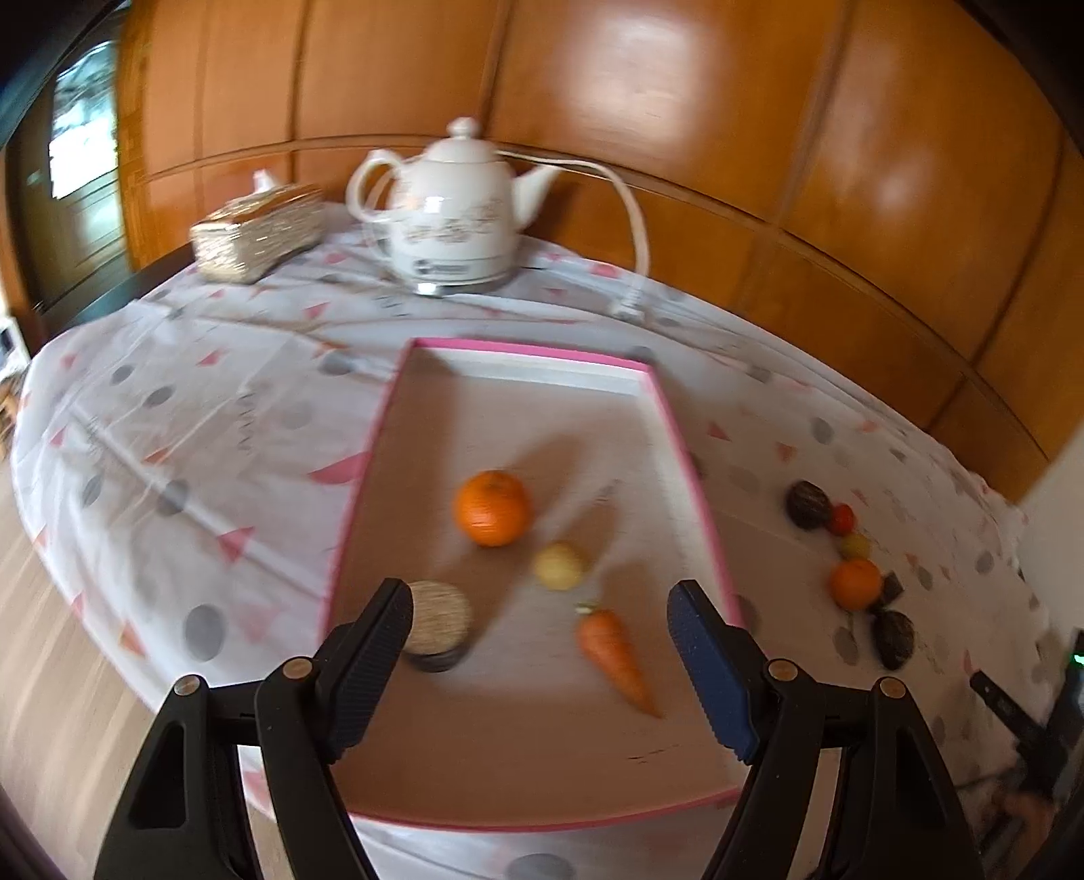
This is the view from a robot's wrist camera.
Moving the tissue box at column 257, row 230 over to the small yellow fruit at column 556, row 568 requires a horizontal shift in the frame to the right.
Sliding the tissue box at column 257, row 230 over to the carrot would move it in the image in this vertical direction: down.
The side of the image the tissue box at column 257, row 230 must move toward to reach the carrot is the right.
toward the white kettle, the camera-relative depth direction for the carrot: farther
